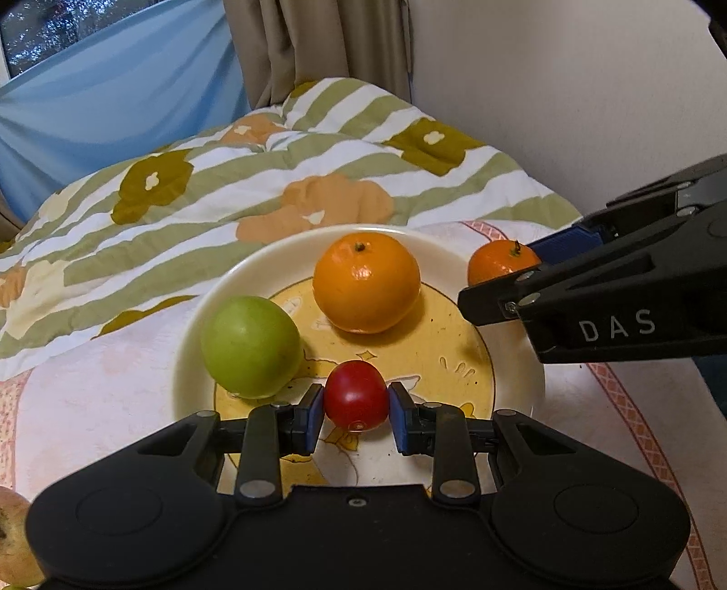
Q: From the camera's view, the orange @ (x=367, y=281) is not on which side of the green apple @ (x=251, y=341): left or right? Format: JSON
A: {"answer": "left"}
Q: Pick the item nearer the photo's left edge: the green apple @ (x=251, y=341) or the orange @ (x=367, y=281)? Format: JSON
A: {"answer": "the green apple"}
